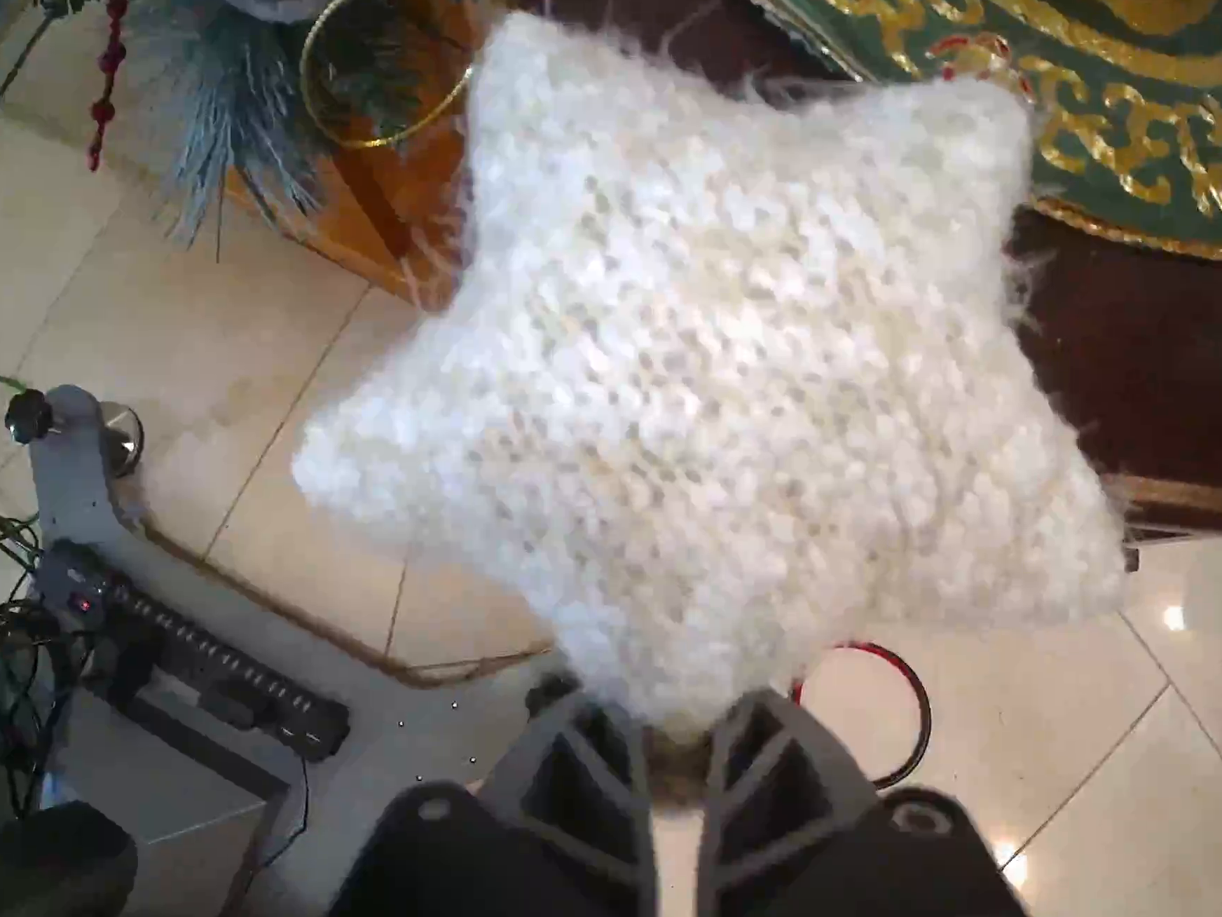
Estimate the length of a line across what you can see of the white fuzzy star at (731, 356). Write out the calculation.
Real size ≈ 8.5 cm
Endpoints: (676, 735), (769, 102)
Size in pixels = sqrt((769 - 676)^2 + (735 - 102)^2) = 640 px
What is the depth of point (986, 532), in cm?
8.4
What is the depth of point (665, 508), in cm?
8.0
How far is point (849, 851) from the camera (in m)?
0.07
